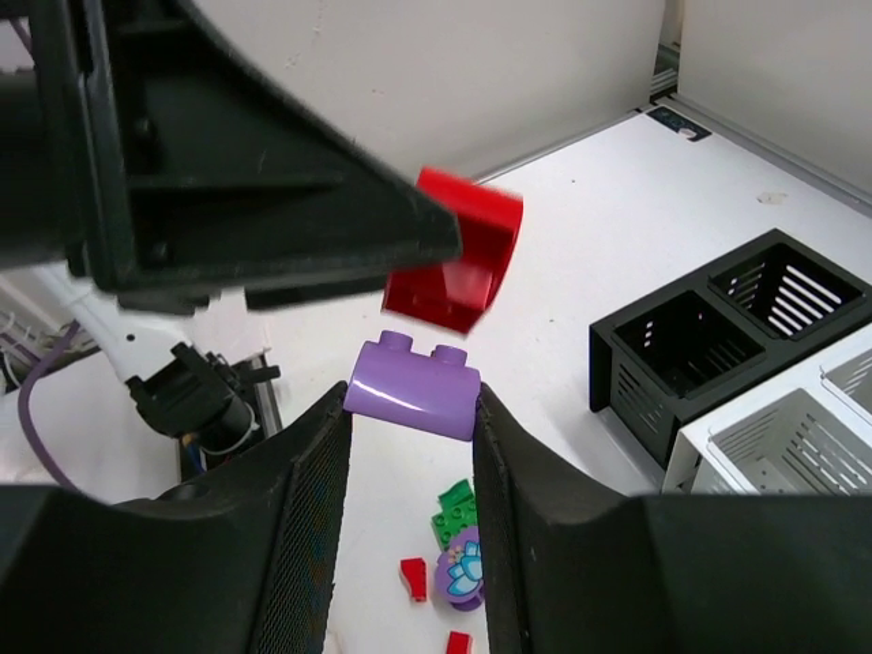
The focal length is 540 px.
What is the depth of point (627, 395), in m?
0.451
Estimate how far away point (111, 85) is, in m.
0.117
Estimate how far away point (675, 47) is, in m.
0.836
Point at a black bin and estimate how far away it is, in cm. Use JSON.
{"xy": [673, 354], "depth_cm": 48.8}
